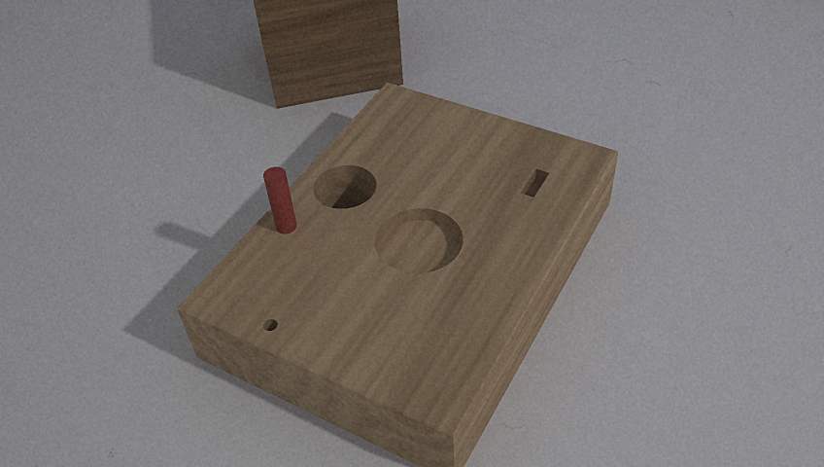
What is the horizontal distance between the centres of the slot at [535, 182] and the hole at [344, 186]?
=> Roughly 7 cm.
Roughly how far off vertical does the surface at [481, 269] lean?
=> Roughly 90°.
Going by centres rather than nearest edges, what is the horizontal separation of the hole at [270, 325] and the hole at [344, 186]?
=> Roughly 6 cm.
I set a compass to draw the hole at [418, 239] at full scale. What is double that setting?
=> Roughly 3 cm.
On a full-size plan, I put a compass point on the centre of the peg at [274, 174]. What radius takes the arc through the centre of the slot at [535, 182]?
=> Roughly 9 cm.
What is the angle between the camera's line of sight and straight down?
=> Roughly 44°.
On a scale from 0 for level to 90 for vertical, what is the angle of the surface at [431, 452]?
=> Roughly 90°.
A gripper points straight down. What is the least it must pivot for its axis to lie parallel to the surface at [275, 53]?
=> Roughly 0°.
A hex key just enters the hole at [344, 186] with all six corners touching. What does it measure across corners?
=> Roughly 2 cm.
